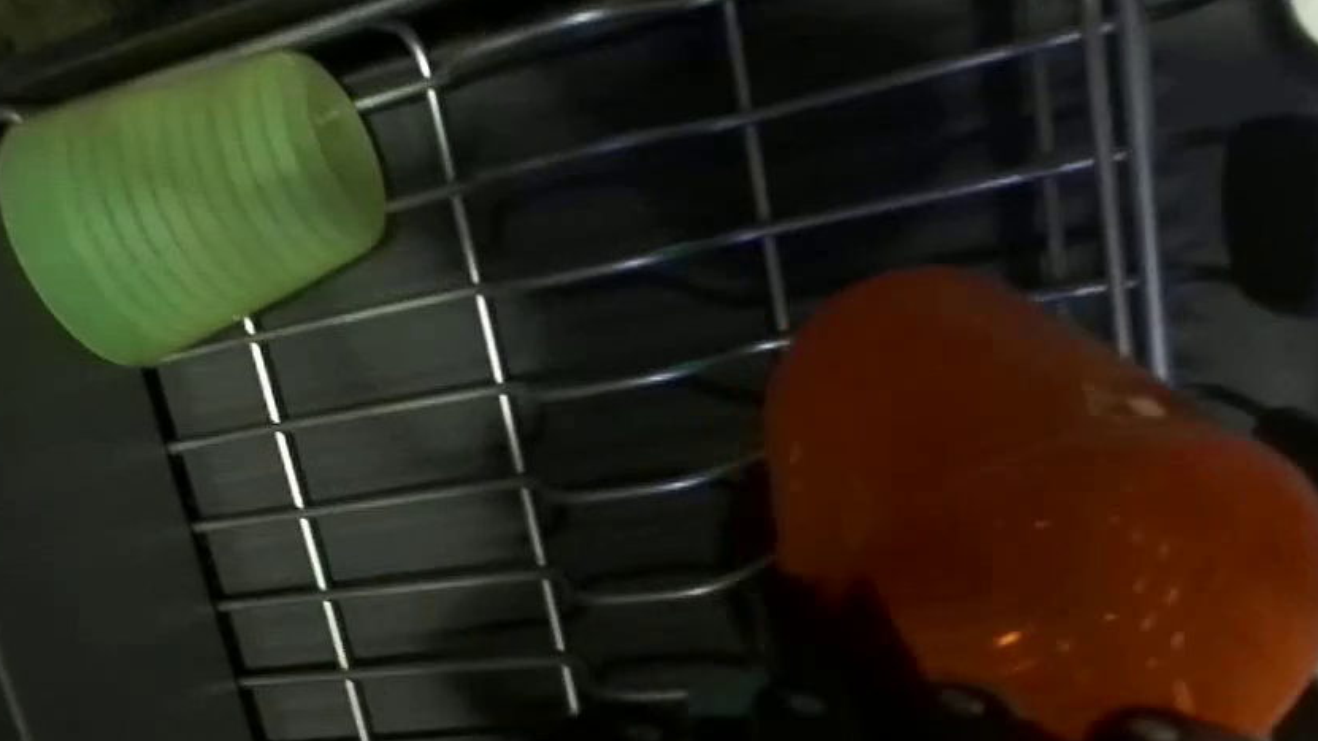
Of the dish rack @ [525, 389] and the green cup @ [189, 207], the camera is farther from the dish rack.
